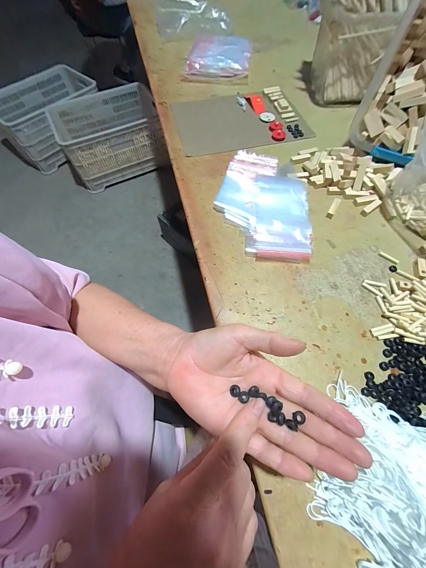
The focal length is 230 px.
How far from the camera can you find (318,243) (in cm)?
35.7

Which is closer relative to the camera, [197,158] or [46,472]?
[46,472]

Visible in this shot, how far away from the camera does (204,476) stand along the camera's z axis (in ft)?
0.515

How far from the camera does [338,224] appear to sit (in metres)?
0.378

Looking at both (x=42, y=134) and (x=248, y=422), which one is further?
(x=42, y=134)

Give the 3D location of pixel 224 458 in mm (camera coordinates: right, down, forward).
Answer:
(8, 123, 160)

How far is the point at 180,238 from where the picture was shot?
1.096 meters

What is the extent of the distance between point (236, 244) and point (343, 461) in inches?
10.96

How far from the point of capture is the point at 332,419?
0.583ft

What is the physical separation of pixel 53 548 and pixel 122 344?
0.154m

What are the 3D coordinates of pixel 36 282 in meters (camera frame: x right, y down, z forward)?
(-0.161, -0.001, 0.207)

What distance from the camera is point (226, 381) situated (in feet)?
0.683

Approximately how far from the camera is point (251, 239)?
0.357 m

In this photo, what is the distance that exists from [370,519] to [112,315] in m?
0.315

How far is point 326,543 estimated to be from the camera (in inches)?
8.08

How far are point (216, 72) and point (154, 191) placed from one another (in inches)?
37.20

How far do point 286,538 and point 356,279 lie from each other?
11.96 inches

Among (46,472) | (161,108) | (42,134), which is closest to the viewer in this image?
(46,472)

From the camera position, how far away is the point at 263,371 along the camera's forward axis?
0.208 metres

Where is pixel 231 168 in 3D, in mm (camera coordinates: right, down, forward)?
(34, -215, 423)

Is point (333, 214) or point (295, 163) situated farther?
point (295, 163)

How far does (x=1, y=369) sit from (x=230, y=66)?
2.527 ft

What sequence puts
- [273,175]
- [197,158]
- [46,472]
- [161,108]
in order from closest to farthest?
[46,472]
[273,175]
[197,158]
[161,108]
